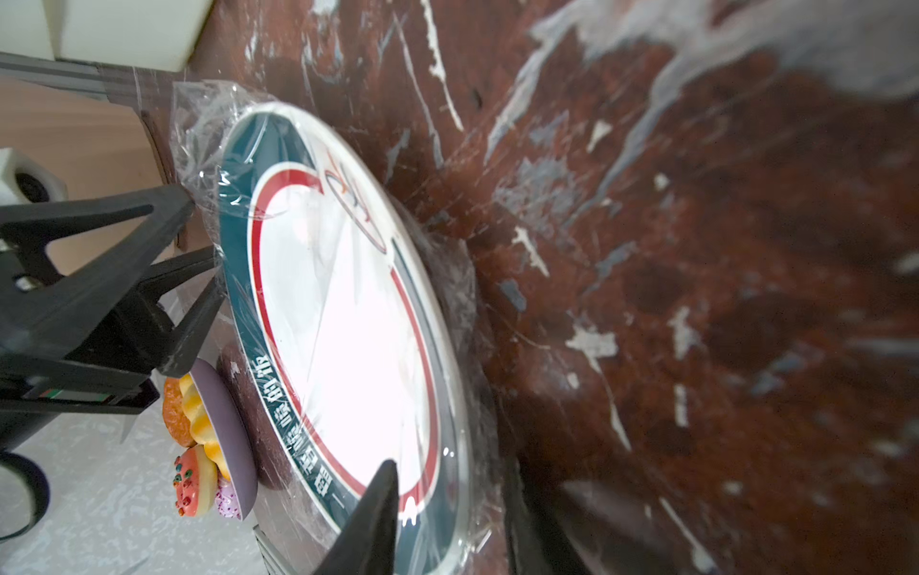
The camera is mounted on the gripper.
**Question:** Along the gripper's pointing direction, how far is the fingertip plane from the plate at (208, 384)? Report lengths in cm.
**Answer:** Roughly 20.6 cm.

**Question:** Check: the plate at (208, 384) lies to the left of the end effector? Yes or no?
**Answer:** Yes.

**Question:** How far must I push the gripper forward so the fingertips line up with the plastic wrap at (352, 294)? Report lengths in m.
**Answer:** It's 0.044 m.

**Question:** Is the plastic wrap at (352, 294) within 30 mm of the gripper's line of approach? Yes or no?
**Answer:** No.

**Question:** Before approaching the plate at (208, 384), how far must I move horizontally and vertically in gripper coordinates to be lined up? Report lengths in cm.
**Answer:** Move the gripper 26.3 cm left and 15.5 cm down.

